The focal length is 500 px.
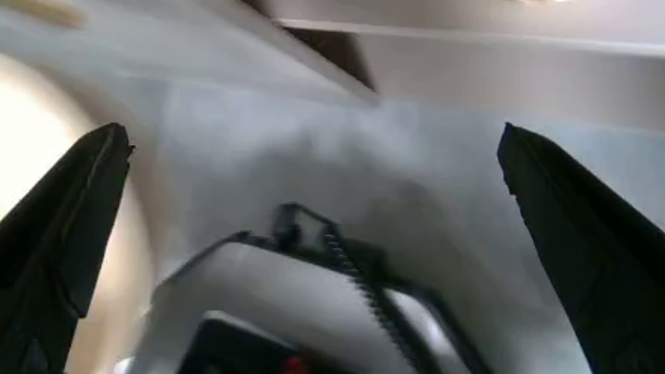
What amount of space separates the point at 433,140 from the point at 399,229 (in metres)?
0.147

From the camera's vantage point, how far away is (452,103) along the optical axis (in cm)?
60.4

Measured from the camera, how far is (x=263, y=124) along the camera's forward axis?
848 millimetres

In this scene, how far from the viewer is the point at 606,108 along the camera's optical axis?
54.2cm

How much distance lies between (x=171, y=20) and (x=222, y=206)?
0.596m

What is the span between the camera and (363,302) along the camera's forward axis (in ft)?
1.996

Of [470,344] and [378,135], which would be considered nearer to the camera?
[470,344]

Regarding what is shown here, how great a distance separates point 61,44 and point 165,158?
1.340ft

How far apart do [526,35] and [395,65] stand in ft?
1.058

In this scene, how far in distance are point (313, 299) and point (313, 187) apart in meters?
0.237

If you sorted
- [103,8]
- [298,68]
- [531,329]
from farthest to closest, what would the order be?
[531,329]
[298,68]
[103,8]

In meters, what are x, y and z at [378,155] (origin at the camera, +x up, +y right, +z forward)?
(0.051, 0.071, 0.784)

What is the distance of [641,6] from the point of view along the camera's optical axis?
0.943ft

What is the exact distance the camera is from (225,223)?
0.903 metres

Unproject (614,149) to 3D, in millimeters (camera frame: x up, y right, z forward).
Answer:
(50, 360, 668)

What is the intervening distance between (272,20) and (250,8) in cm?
2.1

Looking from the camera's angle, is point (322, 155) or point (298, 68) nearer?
point (298, 68)

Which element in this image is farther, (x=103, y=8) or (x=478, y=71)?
(x=478, y=71)

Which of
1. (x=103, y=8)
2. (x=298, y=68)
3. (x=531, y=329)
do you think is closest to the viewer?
(x=103, y=8)

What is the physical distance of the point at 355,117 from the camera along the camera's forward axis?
2.594ft

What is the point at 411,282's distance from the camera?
77.5cm

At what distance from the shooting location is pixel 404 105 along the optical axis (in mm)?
763

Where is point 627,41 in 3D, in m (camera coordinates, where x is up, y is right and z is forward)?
(0.083, 0.167, 0.290)
